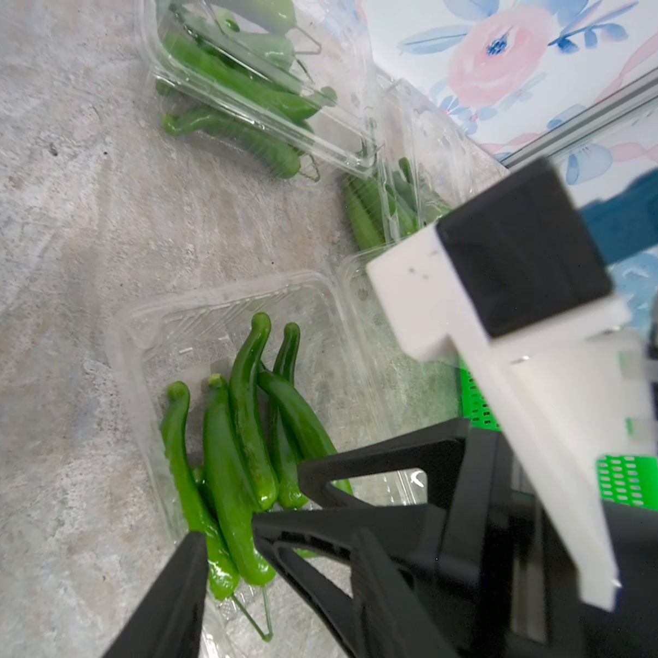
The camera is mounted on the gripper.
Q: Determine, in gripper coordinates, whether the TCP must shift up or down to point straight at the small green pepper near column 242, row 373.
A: down
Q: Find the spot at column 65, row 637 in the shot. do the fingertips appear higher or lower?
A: higher
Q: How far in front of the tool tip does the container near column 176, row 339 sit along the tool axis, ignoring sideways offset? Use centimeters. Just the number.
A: 12.5
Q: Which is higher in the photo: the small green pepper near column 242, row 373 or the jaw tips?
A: the small green pepper near column 242, row 373
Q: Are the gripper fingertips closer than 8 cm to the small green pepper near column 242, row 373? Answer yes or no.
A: no
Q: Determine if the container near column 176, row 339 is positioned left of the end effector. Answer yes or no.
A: yes
